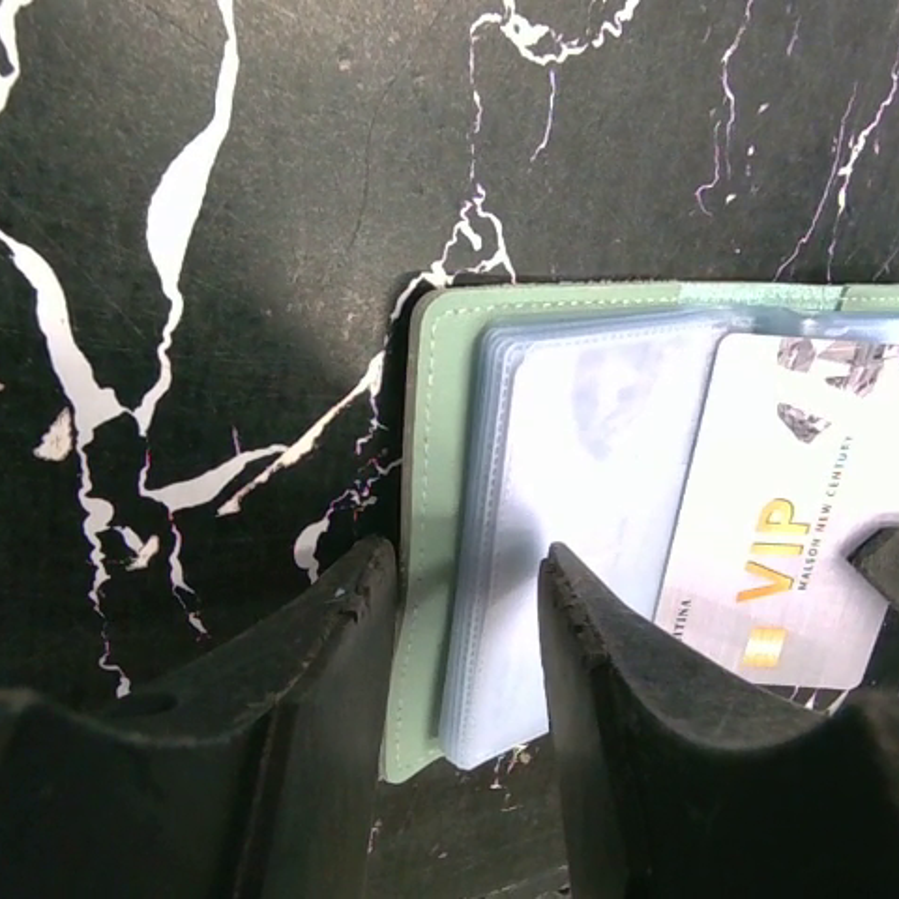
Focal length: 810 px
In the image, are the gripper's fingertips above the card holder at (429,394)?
No.

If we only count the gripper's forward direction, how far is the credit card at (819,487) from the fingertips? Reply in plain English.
The credit card at (819,487) is 24 mm ahead.

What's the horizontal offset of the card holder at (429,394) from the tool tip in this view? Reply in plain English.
Roughly 5 mm left.

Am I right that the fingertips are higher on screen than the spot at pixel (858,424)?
No.

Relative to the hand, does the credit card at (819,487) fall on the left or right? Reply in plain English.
That's right.

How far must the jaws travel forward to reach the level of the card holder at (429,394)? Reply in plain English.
The card holder at (429,394): 12 mm.

